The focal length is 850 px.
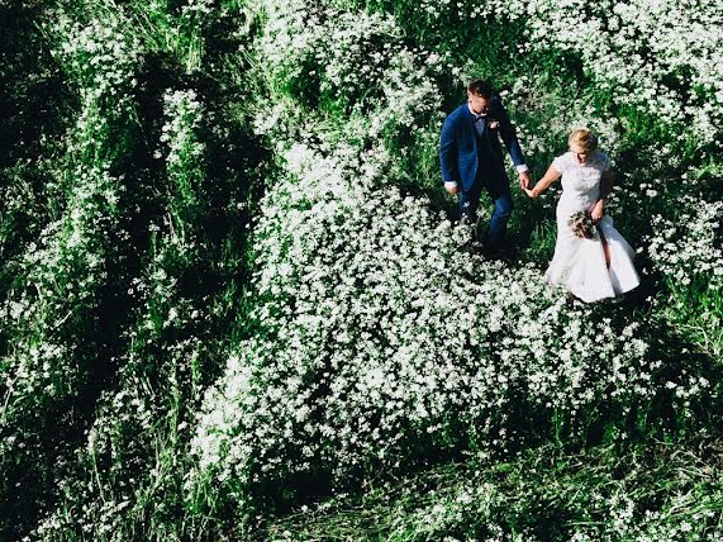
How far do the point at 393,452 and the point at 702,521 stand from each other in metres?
2.36

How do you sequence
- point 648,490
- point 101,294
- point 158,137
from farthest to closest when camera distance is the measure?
point 158,137 > point 101,294 > point 648,490

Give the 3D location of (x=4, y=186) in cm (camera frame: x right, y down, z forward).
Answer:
(-377, -89, 901)

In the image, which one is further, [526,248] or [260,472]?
[526,248]

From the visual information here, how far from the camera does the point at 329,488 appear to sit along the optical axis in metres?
6.87

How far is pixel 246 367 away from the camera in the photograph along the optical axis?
7.25 m

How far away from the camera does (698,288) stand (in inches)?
299

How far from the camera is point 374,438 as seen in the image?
270 inches

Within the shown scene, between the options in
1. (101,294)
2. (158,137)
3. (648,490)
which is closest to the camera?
(648,490)

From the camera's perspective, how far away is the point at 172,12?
10.7 metres

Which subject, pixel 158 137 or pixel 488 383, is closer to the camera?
pixel 488 383

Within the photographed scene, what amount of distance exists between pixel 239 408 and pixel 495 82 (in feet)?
16.5

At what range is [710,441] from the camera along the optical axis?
273 inches

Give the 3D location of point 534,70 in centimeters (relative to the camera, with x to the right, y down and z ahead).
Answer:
(200, -231, 984)

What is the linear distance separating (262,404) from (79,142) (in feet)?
14.0

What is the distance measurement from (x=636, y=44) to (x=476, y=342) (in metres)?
4.38

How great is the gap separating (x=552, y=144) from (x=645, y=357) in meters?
2.61

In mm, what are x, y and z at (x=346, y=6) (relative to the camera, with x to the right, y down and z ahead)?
(-191, -3313, 10734)

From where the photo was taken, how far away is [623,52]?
9.43 metres

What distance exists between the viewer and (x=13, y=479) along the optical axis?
6815mm

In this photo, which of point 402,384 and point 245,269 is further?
point 245,269

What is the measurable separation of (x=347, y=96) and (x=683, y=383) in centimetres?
465

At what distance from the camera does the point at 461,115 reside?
7.59 metres
